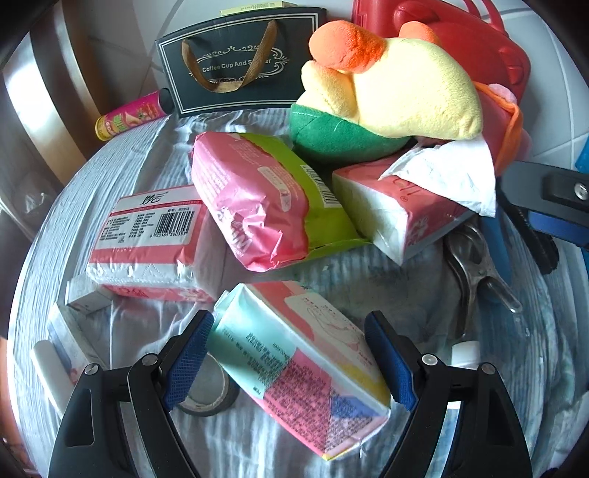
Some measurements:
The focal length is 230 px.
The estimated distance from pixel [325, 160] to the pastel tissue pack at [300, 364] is fifteen centimetres.
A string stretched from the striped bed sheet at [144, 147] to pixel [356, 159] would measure thirty-six centimetres.
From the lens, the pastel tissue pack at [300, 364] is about eight centimetres away.
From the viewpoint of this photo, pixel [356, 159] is seventeen centimetres away.
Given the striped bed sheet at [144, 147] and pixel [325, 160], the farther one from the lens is the striped bed sheet at [144, 147].
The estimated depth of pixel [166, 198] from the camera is sixteen centimetres.
